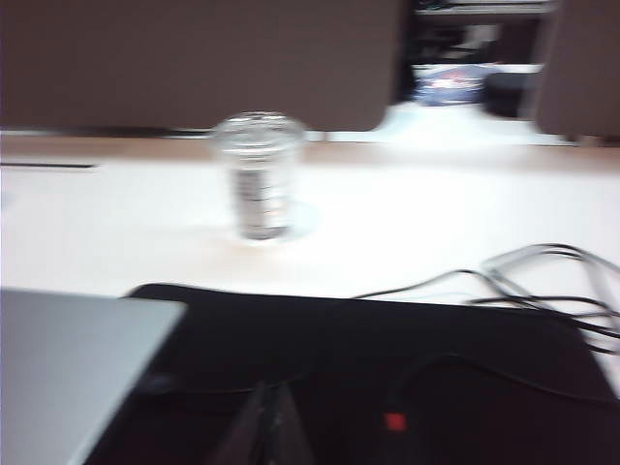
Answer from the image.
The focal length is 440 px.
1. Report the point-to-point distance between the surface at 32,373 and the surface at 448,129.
About 27.9 inches apart.
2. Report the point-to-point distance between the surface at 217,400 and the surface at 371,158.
About 18.4 inches apart.
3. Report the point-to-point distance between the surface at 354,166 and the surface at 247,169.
About 10.6 inches apart.
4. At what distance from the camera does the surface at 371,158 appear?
Somewhere near 26.1 inches.
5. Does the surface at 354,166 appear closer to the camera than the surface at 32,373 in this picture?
No.
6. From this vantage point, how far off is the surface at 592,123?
About 26.1 inches.
